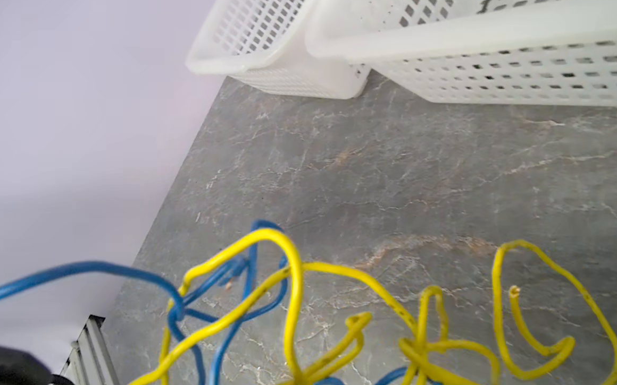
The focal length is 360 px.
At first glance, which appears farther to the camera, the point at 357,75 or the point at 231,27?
the point at 231,27

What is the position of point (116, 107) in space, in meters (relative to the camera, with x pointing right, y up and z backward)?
(-0.320, 0.133, -0.664)

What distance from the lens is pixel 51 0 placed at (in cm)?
60.6

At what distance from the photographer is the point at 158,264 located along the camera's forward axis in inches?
22.22

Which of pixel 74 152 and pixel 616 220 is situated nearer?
pixel 616 220

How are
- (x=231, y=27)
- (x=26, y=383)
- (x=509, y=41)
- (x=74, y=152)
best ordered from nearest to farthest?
(x=26, y=383), (x=509, y=41), (x=231, y=27), (x=74, y=152)

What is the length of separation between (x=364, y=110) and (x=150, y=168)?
0.489m

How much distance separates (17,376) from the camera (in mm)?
104

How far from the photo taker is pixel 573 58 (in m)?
0.146

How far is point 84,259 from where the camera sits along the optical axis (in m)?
0.660

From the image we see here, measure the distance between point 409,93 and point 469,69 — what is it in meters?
0.121

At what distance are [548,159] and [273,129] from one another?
0.334 m

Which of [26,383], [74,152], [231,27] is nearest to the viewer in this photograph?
[26,383]

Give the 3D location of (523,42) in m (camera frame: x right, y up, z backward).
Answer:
(0.078, 0.051, -0.125)

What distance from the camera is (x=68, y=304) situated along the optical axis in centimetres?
66.5

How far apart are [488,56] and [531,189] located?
0.262 feet

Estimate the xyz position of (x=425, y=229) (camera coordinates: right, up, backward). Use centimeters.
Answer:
(8.3, -2.5, -24.2)

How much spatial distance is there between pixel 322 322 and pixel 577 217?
0.185 metres

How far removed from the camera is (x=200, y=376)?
0.335 m

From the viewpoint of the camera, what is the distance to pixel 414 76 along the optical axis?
23.8 cm

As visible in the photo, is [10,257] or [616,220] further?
[10,257]

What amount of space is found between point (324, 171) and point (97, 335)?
515mm

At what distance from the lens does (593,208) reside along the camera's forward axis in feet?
0.564
